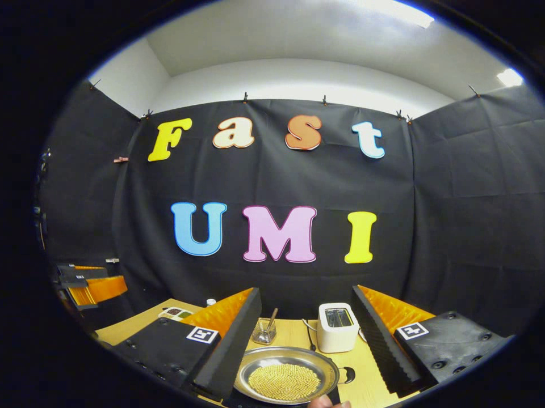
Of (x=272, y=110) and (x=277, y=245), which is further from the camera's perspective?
(x=272, y=110)

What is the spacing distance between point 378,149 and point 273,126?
2.138 ft

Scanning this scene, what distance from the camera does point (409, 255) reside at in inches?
32.72

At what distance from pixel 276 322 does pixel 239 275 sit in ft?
1.142

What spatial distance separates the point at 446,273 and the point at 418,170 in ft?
2.369

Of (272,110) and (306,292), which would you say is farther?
(272,110)

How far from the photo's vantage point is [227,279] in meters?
0.917

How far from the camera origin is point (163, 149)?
959 mm

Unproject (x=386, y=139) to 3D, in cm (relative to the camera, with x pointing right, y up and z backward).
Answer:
(70.9, 48.6, -93.4)

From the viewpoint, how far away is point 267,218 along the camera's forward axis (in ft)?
3.089

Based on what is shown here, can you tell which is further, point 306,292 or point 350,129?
point 350,129

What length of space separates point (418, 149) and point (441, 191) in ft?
1.225

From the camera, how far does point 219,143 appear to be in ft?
3.290

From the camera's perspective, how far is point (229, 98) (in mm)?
1134

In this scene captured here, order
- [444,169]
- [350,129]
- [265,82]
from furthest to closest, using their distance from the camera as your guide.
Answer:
[265,82] → [350,129] → [444,169]

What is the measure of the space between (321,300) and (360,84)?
1.864 meters

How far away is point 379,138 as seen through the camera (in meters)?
0.941

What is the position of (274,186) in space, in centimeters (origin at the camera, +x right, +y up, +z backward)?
(0.9, 10.3, -95.9)

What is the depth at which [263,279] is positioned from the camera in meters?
0.900

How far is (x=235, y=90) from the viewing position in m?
1.152

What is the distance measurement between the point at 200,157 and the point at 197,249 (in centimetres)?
57.9

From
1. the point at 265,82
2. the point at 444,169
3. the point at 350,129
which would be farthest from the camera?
the point at 265,82

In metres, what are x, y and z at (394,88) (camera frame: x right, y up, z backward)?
(1.026, 1.223, -1.058)
